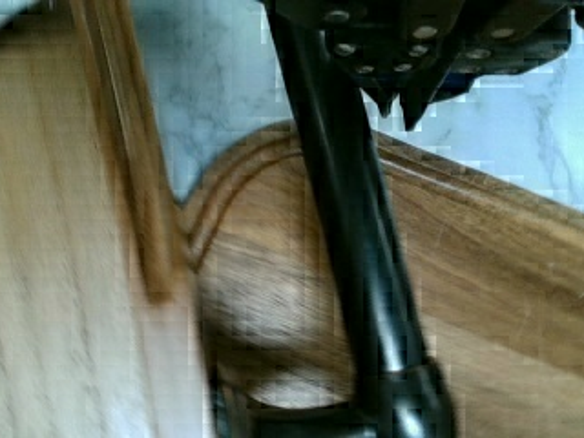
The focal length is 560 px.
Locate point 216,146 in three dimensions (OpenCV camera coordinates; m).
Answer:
(-0.032, -0.030, 0.234)

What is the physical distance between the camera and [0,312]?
18.8cm

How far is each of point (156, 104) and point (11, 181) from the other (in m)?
0.067

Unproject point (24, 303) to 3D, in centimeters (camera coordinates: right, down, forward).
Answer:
(-8.9, 2.8, 18.9)

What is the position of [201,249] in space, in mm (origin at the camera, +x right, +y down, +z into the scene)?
(-35, 12, 217)

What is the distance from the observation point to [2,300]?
7.42 inches

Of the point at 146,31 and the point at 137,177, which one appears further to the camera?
the point at 146,31

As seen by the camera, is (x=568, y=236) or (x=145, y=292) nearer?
(x=145, y=292)

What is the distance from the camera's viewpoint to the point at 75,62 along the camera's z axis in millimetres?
202

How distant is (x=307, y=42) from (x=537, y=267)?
141 millimetres

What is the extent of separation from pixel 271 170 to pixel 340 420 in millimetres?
107

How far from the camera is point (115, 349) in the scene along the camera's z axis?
0.190 metres

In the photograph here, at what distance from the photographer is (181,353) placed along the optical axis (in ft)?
0.395

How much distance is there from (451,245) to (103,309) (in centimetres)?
13.7

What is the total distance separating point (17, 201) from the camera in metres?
0.194

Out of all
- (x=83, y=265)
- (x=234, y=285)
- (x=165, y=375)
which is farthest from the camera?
(x=234, y=285)

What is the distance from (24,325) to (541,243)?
0.655 feet

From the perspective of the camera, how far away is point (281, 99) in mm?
242

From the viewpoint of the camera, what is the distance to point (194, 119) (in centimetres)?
23.6

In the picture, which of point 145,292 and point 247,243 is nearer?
point 145,292

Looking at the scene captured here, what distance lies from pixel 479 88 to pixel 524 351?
117 mm

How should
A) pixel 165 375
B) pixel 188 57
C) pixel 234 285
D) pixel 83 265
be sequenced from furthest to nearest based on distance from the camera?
pixel 188 57 > pixel 234 285 > pixel 83 265 > pixel 165 375

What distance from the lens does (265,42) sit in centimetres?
24.5
